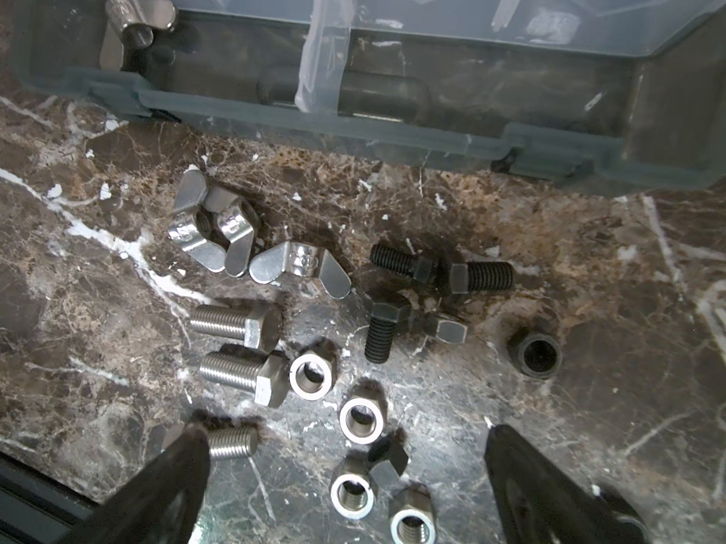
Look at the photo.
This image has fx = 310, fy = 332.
**Question:** If a gripper meant to grasp the leftmost of the black nut located at (387, 456) or the marble located at (57, 288) in the image slipped onto the other one, which did it end up grasping?
**Answer:** The black nut.

**Question:** If you nudge a selection box from the black nut located at (387, 456) to the marble located at (57, 288) on this image using arrow keys, do you press right or left?
**Answer:** Left.

**Question:** If a loop walks image rows from top to bottom, which of the black nut located at (387, 456) or the marble located at (57, 288) does it hit last?
**Answer:** The black nut.

